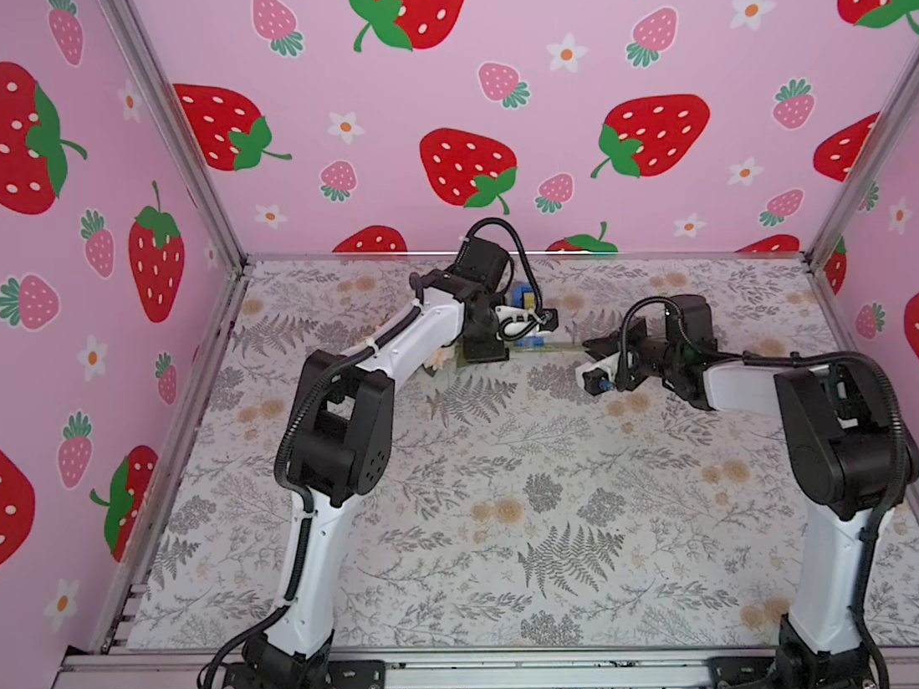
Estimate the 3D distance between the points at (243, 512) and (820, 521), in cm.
76.0
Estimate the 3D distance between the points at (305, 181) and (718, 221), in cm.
80.4
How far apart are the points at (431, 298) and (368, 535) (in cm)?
38.8
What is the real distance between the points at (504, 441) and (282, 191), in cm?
62.1
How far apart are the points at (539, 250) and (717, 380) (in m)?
0.603
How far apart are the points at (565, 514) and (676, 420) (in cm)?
25.0
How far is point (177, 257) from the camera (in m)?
1.059
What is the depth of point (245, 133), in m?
1.048
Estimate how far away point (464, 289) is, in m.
0.755
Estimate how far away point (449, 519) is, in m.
0.895
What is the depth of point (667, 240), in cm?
124.3
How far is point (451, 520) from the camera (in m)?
0.895
